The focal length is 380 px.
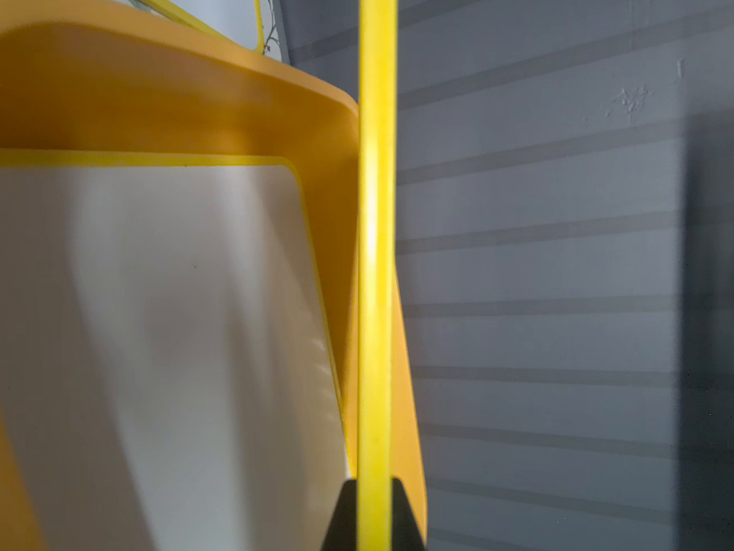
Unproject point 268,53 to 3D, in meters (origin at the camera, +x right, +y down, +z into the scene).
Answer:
(-0.074, -0.156, 0.289)

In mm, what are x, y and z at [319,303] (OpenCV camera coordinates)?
(-37, 21, 300)

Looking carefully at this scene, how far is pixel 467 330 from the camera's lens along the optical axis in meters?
0.34

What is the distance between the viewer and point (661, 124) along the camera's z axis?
26.1 cm

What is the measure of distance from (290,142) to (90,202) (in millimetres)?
128

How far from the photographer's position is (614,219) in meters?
0.28

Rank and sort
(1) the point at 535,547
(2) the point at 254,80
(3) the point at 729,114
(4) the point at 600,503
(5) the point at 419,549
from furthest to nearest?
(1) the point at 535,547
(4) the point at 600,503
(3) the point at 729,114
(2) the point at 254,80
(5) the point at 419,549

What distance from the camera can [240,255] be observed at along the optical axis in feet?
0.75

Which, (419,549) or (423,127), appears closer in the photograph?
(419,549)

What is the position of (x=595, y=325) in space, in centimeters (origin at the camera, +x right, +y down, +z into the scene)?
(18.1, 3.7, 30.0)

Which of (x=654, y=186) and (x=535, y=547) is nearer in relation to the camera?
(x=654, y=186)

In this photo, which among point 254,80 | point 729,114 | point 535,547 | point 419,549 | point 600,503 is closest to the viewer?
point 419,549

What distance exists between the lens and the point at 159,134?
0.550 feet

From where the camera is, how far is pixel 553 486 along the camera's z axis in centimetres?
33.5

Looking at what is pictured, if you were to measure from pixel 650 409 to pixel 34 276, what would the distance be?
0.39 m

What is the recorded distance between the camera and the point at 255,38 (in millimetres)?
275

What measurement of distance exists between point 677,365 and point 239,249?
32.4 centimetres

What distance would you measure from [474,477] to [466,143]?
288 millimetres

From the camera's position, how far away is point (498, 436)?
1.138ft

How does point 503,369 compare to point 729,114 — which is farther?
point 503,369

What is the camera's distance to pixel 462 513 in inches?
14.79

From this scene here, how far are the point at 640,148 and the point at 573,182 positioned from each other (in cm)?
4.5

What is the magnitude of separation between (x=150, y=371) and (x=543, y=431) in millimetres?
310
